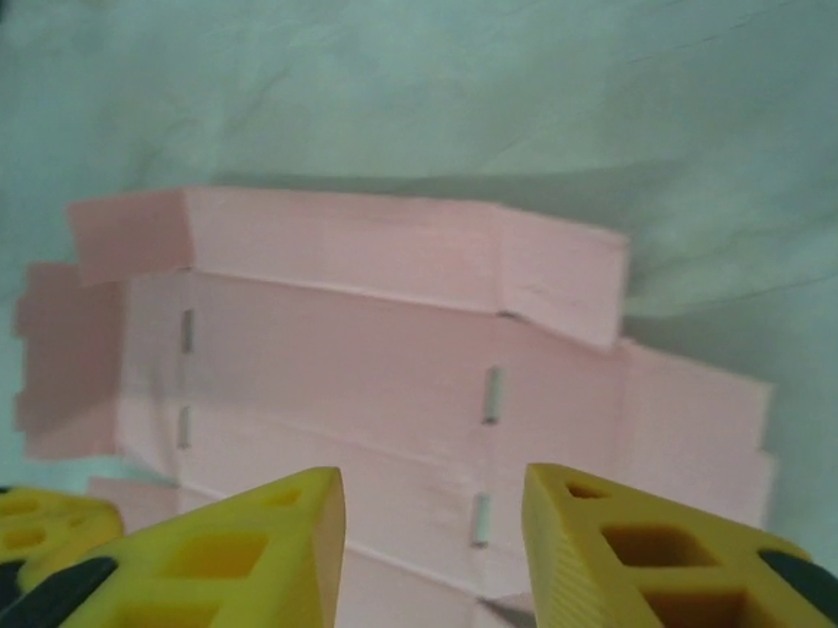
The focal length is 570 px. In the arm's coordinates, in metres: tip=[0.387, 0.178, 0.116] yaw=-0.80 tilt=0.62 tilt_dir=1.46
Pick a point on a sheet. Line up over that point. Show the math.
Sheet: pixel (343, 241)
Going straight down, the gripper lands at: (559, 391)
Gap right in the picture ≈ -0.082 m
Gap up in the picture ≈ 0.052 m
Picture right, in the arm's axes = (cos(yaw), sin(yaw)) = (cos(-0.80), sin(-0.80)) = (0.697, -0.717)
Picture up, in the arm's axes = (-sin(yaw), cos(yaw)) = (0.717, 0.697)
Move = gap right × picture right + gap up × picture up = -0.082 × (0.697, -0.717) + 0.052 × (0.717, 0.697) = (-0.020, 0.095) m
Goal = tip + move = (0.387, 0.178) + (-0.020, 0.095) = (0.367, 0.273) m
Length of the move = √((-0.020)² + 0.095²) = 0.097 m
Already lined up (within 0.02 m)? 0.097 ≥ 0.02, so no
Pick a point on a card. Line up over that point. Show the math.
Card: pixel (343, 354)
Going straight down, the gripper lands at: (559, 391)
Gap right in the picture ≈ -0.084 m
Gap up in the picture ≈ 0.009 m
Picture right, in the arm's axes = (cos(yaw), sin(yaw)) = (cos(-0.80), sin(-0.80)) = (0.697, -0.717)
Picture up, in the arm's axes = (-sin(yaw), cos(yaw)) = (0.717, 0.697)
Move = gap right × picture right + gap up × picture up = -0.084 × (0.697, -0.717) + 0.009 × (0.717, 0.697) = (-0.052, 0.067) m
Goal = tip + move = (0.387, 0.178) + (-0.052, 0.067) = (0.335, 0.245) m
Length of the move = √((-0.052)² + 0.067²) = 0.085 m
Already lined up (within 0.02 m)? 0.085 ≥ 0.02, so no
